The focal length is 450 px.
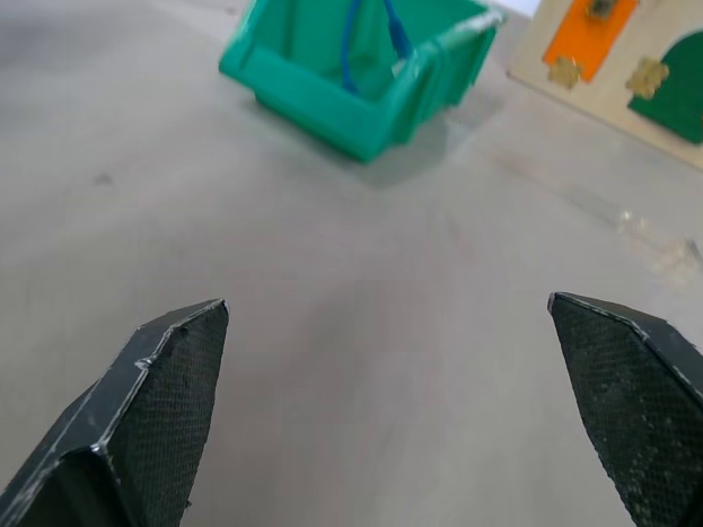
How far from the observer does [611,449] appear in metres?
0.079

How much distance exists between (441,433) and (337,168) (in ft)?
0.570

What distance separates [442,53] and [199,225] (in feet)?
0.559

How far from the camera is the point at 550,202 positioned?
308mm

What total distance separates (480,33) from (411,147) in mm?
87

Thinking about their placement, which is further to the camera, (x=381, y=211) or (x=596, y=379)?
(x=381, y=211)

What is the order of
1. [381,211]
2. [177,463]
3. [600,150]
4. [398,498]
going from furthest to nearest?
[600,150] > [381,211] > [398,498] > [177,463]

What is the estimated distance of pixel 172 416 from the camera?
0.234ft

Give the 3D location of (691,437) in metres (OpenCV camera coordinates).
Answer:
(0.047, 0.024, 0.061)

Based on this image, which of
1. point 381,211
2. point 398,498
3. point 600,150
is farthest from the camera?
point 600,150

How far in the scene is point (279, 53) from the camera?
293 mm

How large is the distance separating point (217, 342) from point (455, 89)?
30.5 centimetres

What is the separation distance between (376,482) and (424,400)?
0.134 feet

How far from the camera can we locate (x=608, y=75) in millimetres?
398

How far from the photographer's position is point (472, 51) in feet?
1.040

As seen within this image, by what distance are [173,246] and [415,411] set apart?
0.132 m

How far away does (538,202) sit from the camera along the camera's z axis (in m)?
0.305

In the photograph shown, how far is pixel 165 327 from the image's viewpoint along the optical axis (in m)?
0.077

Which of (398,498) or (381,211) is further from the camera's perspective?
(381,211)

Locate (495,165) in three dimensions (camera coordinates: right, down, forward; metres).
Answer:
(0.106, -0.072, 0.327)

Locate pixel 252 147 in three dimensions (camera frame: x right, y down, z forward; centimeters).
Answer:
(-6.2, -7.3, 27.7)

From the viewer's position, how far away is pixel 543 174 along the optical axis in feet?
1.092

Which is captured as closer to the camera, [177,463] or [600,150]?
[177,463]
